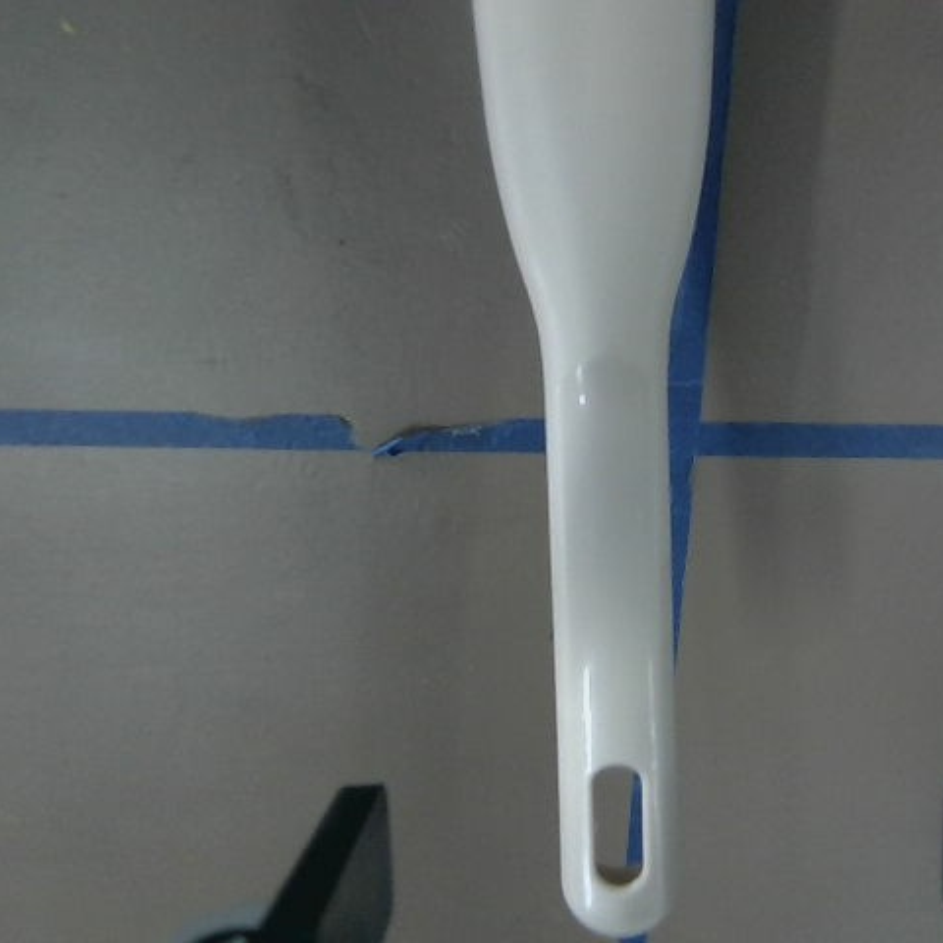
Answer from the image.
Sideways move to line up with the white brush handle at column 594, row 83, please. About 12 mm to the left, I think.
